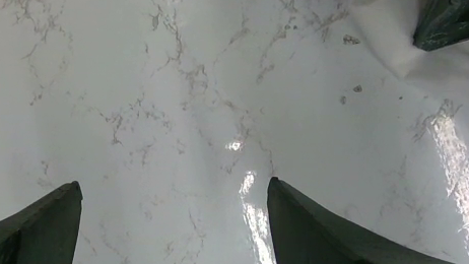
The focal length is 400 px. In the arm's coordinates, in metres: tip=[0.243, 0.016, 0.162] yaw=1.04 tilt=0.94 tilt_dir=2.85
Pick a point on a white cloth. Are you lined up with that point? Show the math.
White cloth: pixel (459, 72)
Spot straight below the gripper: (238, 170)
Offset right in the picture: about 0.143 m
Offset up in the picture: about 0.065 m
Picture right, in the arm's axes = (cos(yaw), sin(yaw)) = (cos(1.04), sin(1.04)) = (0.506, 0.862)
Picture up, in the arm's axes = (-sin(yaw), cos(yaw)) = (-0.862, 0.506)
Move = offset right * picture right + offset up * picture up = 0.143 * (0.506, 0.862) + 0.065 * (-0.862, 0.506) = (0.016, 0.156) m
Target = tip + move = (0.243, 0.016) + (0.016, 0.156) = (0.259, 0.172) m
Distance to move = sqrt(0.016^2 + 0.156^2) = 0.157 m
Lined up (within 0.02 m)? 0.157 >= 0.02, so no
